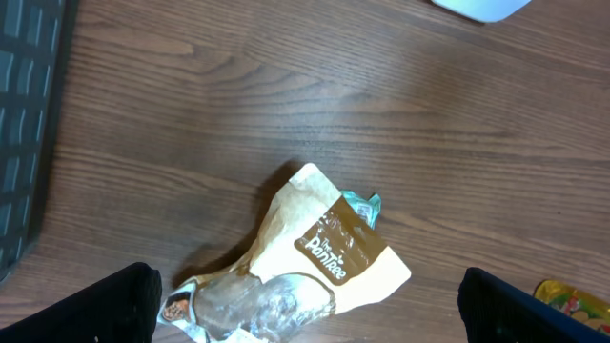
The distance separating the teal packet from the fingertips is 24 cm.
